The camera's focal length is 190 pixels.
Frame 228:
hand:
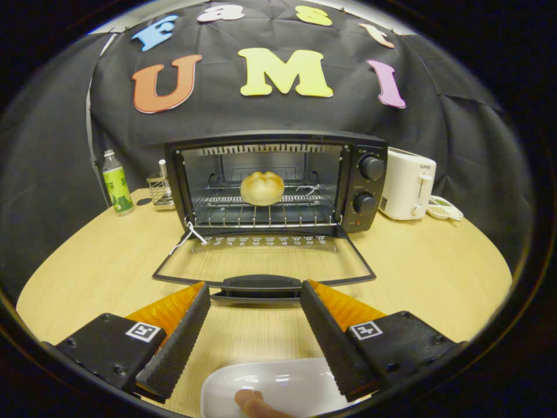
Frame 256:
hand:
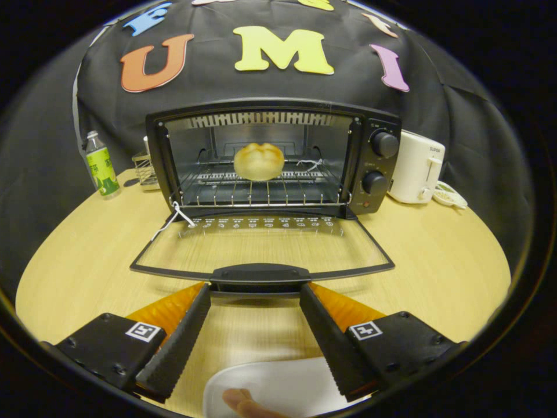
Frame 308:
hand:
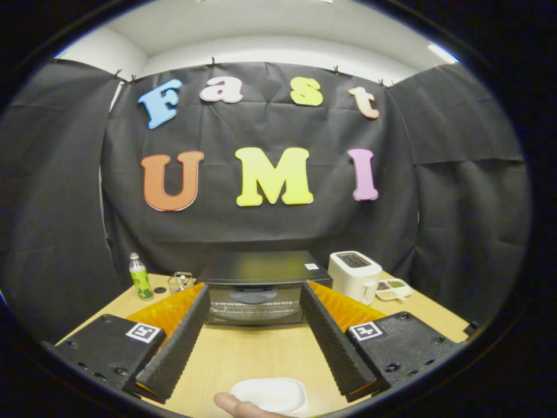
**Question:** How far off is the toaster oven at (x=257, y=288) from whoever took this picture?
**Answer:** 38.1 centimeters

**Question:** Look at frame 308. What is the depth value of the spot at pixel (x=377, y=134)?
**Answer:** 93.7 centimeters

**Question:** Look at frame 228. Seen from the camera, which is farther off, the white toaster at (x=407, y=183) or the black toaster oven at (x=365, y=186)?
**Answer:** the white toaster

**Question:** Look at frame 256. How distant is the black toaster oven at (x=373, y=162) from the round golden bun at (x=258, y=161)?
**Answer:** 15.5 centimeters

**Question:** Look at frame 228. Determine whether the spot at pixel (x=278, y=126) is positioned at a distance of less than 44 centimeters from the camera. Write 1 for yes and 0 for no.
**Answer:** 0

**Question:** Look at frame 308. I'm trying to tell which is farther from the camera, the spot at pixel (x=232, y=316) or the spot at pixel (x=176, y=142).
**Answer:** the spot at pixel (x=176, y=142)

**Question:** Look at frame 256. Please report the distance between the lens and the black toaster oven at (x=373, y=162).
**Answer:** 22.7 centimeters

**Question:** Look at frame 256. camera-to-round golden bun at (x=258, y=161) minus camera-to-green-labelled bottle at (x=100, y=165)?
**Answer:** -4.6 centimeters

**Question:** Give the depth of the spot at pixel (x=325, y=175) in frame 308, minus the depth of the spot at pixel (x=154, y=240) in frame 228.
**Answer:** 57.5 centimeters

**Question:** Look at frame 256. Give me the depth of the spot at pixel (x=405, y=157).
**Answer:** 29.4 centimeters

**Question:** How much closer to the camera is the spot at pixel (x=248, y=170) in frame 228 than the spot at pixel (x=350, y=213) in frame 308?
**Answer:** 39.0 centimeters

